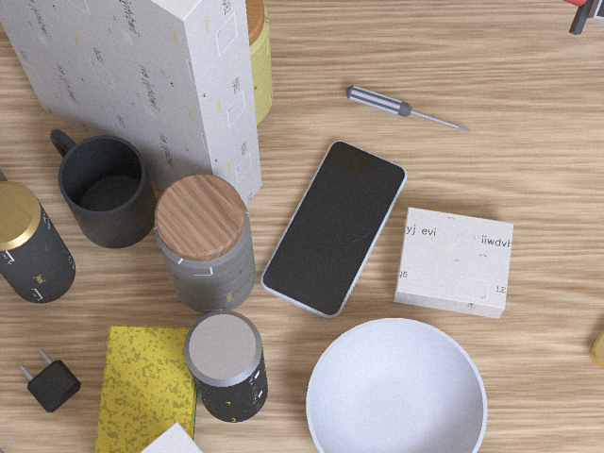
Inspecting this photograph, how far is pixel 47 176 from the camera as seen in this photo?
0.912 metres

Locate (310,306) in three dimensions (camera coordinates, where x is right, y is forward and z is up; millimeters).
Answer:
(6, 862, -64)

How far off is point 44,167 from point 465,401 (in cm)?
40.2

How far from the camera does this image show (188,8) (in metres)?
0.591

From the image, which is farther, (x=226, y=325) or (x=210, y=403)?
(x=210, y=403)

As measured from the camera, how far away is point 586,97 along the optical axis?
939 millimetres

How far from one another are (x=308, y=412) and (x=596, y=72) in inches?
15.94

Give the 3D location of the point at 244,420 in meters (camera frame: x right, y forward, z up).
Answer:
(-0.044, 0.832, -0.150)

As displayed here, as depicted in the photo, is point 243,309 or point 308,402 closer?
point 308,402

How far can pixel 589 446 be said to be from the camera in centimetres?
82.9

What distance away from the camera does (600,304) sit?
0.871 metres

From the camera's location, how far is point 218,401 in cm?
76.2

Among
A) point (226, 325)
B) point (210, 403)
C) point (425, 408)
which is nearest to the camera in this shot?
point (226, 325)

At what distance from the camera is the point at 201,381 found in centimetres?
71.9

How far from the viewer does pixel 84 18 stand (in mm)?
684

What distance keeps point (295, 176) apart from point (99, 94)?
19.3 cm

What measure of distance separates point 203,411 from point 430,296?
199mm

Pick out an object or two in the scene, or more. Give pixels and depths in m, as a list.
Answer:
- jar (206, 243): 0.742 m
- mug (106, 187): 0.904 m
